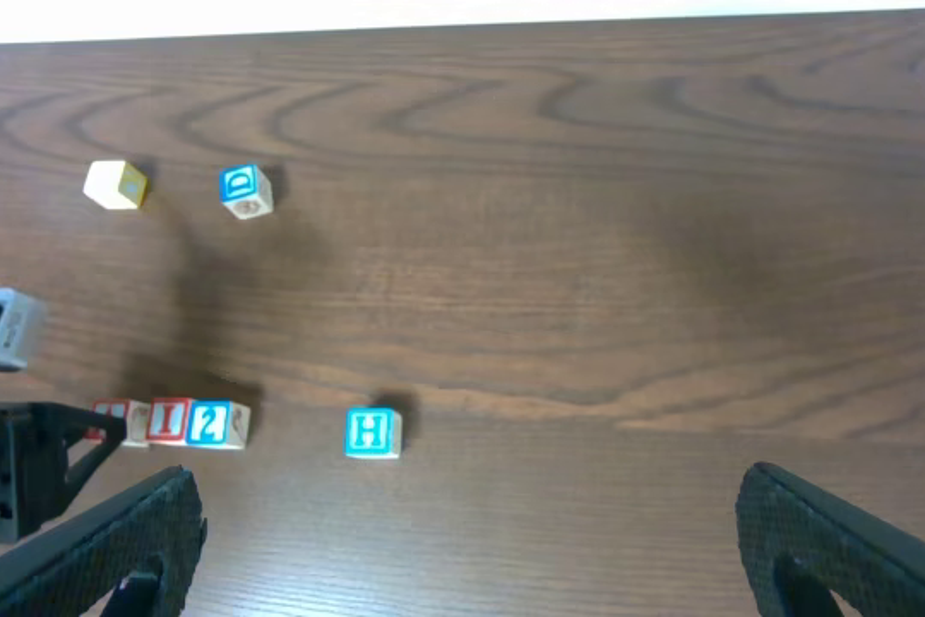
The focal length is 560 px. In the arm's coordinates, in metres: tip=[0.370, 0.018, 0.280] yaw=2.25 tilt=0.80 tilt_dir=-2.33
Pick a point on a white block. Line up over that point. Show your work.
White block: at (244, 180)
Going straight down, the gripper lands at: (518, 514)
Gap right in the image ≈ -0.208 m
Gap up in the image ≈ 0.244 m
Image right, in the arm's axes = (cos(yaw), sin(yaw)) = (cos(2.25), sin(2.25)) = (-0.628, 0.778)
Image up, in the arm's axes = (-sin(yaw), cos(yaw)) = (-0.778, -0.628)
Move = gap right · image right + gap up · image up = -0.208 · (-0.628, 0.778) + 0.244 · (-0.778, -0.628) = (-0.059, -0.315) m
Goal = tip + move = (0.370, 0.018) + (-0.059, -0.315) = (0.311, -0.297) m
Distance to move = √((-0.059)² + (-0.315)²) = 0.320 m
Lined up before the move (within 0.02 m)? 0.320 ≥ 0.02, so no
